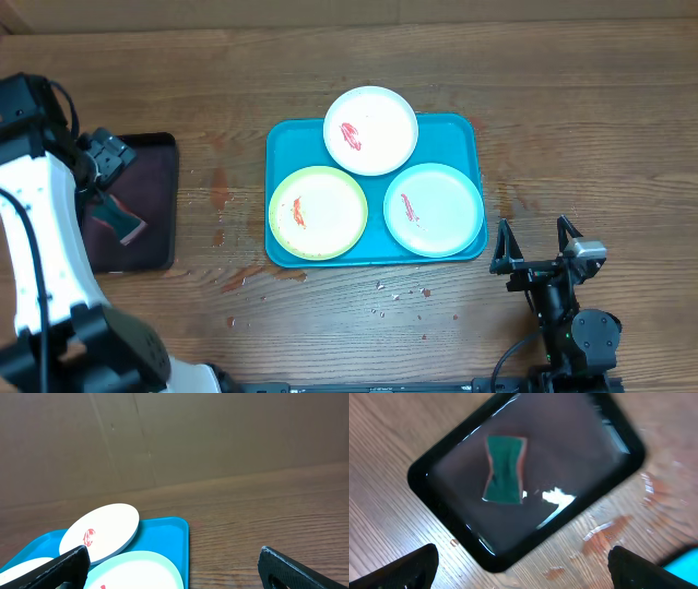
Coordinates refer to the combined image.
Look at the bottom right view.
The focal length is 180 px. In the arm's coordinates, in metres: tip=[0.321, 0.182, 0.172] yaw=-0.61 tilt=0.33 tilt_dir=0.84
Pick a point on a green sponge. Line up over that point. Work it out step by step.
Green sponge: at (505, 469)
Spot straight below the gripper: (518, 501)
Error right in the picture: about -0.017 m
Error up in the picture: about 0.045 m
Picture right, in the arm's axes = (cos(yaw), sin(yaw)) = (cos(-0.61), sin(-0.61)) = (0.820, -0.573)
Picture up, in the arm's axes = (-sin(yaw), cos(yaw)) = (0.573, 0.820)
Move = error right * picture right + error up * picture up = -0.017 * (0.820, -0.573) + 0.045 * (0.573, 0.820) = (0.012, 0.047) m
Target = tip + move = (0.321, 0.182) + (0.012, 0.047) = (0.333, 0.229) m
Distance to move = sqrt(0.012^2 + 0.047^2) = 0.049 m
Lined up to begin with (within 0.02 m)? 0.049 >= 0.02, so no
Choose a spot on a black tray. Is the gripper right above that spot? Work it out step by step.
Black tray: at (578, 447)
Spot straight below the gripper: (518, 501)
Error right in the picture: about 0.087 m
Error up in the picture: about 0.078 m
Picture right, in the arm's axes = (cos(yaw), sin(yaw)) = (cos(-0.61), sin(-0.61)) = (0.820, -0.573)
Picture up, in the arm's axes = (-sin(yaw), cos(yaw)) = (0.573, 0.820)
Move = error right * picture right + error up * picture up = 0.087 * (0.820, -0.573) + 0.078 * (0.573, 0.820) = (0.116, 0.014) m
Target = tip + move = (0.321, 0.182) + (0.116, 0.014) = (0.437, 0.196) m
Distance to move = sqrt(0.116^2 + 0.014^2) = 0.117 m
Lined up (within 0.02 m)? 0.117 >= 0.02, so no
